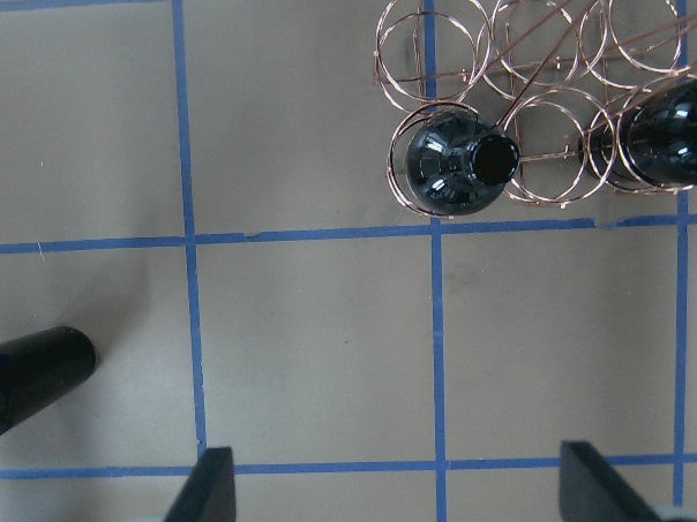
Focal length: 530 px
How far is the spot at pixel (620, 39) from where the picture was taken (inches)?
19.5 in.
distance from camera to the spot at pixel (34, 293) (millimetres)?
549 mm.
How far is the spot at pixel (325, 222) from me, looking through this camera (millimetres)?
526 mm.
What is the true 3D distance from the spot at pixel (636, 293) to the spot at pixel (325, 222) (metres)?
0.311 m.
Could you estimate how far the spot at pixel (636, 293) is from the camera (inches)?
20.3 in.
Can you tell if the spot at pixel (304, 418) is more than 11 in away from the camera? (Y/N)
Y.
